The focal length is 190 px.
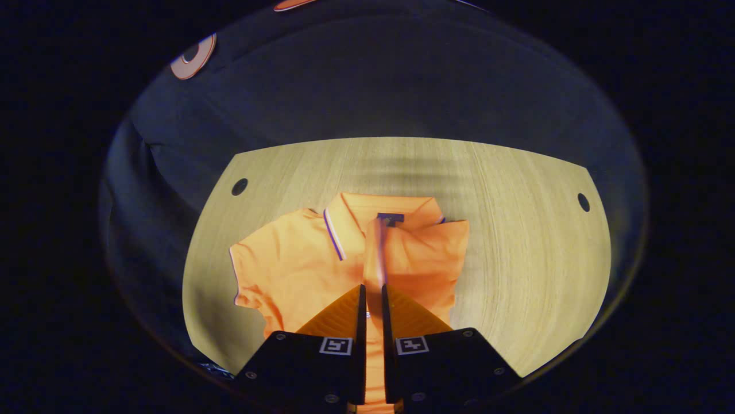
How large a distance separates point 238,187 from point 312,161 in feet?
0.69

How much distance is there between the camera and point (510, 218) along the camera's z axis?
0.23 metres

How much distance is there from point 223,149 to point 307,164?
1.085ft

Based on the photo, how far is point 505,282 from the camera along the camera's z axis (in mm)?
180

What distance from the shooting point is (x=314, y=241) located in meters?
0.26

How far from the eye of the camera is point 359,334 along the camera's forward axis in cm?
8.0

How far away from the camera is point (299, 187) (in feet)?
1.10

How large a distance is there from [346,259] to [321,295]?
68 millimetres

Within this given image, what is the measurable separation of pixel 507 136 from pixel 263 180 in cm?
54.9

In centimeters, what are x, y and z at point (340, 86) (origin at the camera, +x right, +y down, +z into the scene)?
(-4.7, -23.8, 23.8)

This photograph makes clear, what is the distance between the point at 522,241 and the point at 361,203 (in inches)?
10.52

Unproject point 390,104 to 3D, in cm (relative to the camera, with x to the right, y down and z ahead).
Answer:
(4.0, -21.5, 27.4)

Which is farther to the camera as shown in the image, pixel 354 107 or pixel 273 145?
pixel 273 145

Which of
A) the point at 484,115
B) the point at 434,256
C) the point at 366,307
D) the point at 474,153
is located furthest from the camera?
the point at 474,153

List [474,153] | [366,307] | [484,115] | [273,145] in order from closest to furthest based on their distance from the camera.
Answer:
1. [366,307]
2. [484,115]
3. [474,153]
4. [273,145]

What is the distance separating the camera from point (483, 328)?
0.15 meters

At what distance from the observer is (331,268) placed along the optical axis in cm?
23.9

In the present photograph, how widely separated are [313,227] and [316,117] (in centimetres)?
25.1

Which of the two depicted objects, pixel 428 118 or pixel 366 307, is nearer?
pixel 366 307

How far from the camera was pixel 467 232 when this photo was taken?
22.9 cm

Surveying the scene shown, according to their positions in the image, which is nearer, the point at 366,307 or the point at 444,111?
the point at 366,307

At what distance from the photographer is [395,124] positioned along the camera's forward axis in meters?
0.32

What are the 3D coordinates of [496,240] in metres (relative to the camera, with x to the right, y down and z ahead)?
(0.187, 0.047, 0.218)
